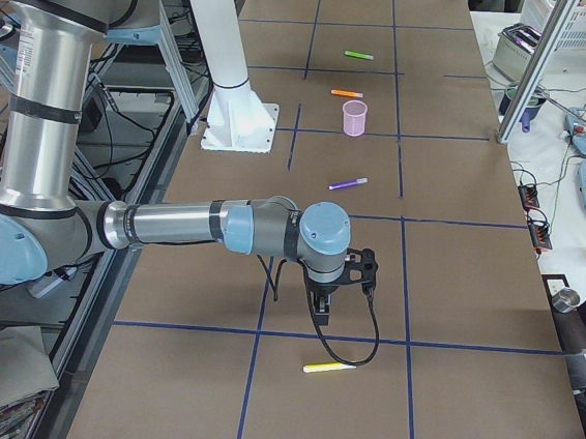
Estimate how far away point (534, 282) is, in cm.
111.3
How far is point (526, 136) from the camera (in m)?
1.62
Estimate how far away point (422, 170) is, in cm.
136.5
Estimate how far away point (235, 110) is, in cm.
134.4
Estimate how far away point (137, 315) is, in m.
1.05
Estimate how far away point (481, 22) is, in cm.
216.1
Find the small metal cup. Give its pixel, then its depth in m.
(565, 300), 1.087 m
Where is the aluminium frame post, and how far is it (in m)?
(547, 52), 1.130 m
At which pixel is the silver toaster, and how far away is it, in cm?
(516, 44), 177.2 cm
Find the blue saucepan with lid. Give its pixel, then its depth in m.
(537, 97), 1.621 m
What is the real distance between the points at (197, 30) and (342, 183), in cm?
65.1
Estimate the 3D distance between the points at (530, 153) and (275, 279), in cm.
116.4
